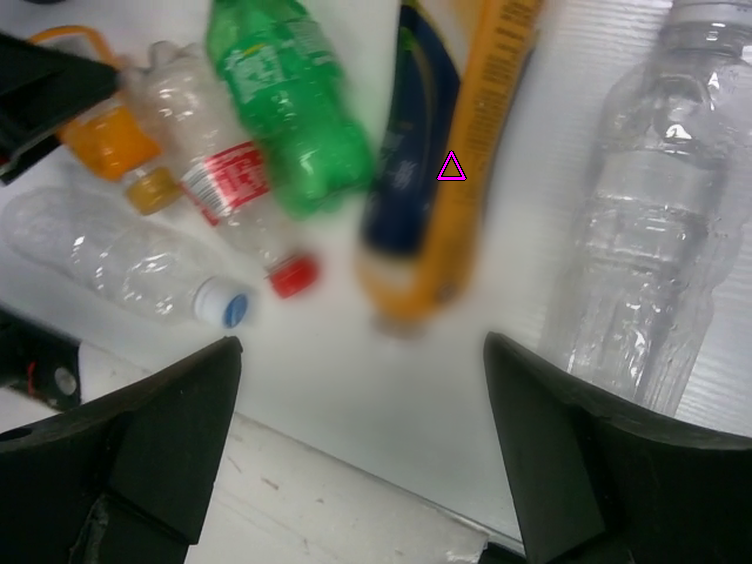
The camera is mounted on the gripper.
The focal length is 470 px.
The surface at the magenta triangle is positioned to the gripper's right.
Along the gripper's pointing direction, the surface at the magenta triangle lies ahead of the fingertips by 8.7 cm.
